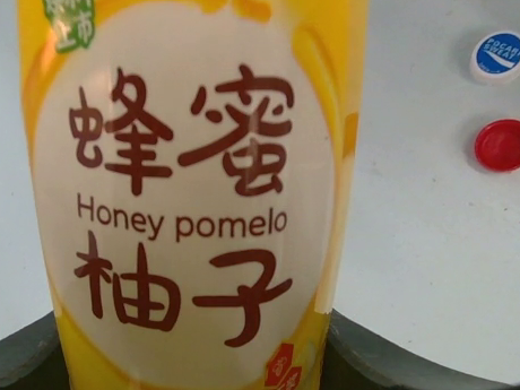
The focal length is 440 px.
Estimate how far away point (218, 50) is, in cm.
5.7
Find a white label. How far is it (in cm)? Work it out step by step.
Location: (204, 234)
Edge pixels: (160, 386), (201, 14)
Size in pixels = √((201 − 160)² + (386 − 14)²) = 374 px
Physical size ≈ 5.7 cm
Distance = focal length × physical size ÷ size in pixels = 440 × 5.7 ÷ 374 = 6.7 cm
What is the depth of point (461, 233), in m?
0.29
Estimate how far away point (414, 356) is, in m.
0.09
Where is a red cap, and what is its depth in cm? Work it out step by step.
Location: (505, 148)
Edge pixels: (505, 120), (505, 171)
Size in pixels = 171 − 120 = 51 px
Physical size ≈ 3.1 cm
Distance = focal length × physical size ÷ size in pixels = 440 × 3.1 ÷ 51 = 26.7 cm
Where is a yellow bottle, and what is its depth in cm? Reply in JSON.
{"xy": [191, 89], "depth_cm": 5.9}
